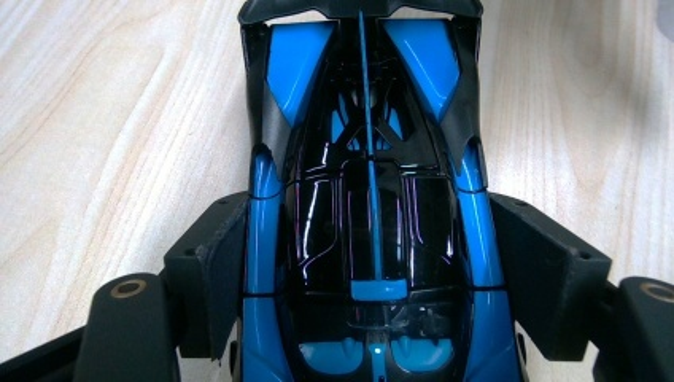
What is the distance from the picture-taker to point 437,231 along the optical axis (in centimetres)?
7.4

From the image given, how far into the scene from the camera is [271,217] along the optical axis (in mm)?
79

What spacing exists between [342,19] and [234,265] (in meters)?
0.065

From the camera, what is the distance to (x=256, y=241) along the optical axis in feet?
0.254

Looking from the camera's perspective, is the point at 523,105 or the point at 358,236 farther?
the point at 523,105

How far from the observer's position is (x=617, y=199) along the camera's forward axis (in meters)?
0.110

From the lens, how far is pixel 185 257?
0.061 m

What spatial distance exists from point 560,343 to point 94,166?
14.1 centimetres

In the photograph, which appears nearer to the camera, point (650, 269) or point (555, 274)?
point (555, 274)

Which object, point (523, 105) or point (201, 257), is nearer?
point (201, 257)

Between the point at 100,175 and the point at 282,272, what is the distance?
8.4 centimetres

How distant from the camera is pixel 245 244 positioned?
0.079m

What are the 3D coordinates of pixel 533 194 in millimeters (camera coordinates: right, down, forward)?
(64, 1, 111)

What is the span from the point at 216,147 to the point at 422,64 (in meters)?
0.073

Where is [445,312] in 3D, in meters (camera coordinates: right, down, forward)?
(0.022, 0.025, 0.070)

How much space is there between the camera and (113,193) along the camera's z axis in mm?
115

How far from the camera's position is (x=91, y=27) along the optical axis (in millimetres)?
137

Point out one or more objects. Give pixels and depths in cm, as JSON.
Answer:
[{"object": "toy car", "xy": [369, 209], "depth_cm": 7.2}, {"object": "table", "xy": [97, 120], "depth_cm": 12.4}]
